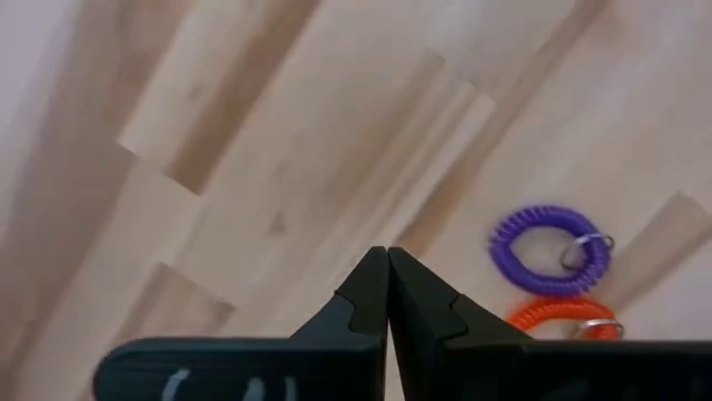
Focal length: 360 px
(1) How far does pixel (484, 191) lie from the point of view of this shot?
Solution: It's roughly 6.9 inches from the lens.
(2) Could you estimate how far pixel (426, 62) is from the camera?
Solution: Close to 6.3 inches.
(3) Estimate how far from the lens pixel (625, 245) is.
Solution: Somewhere near 7.1 inches.
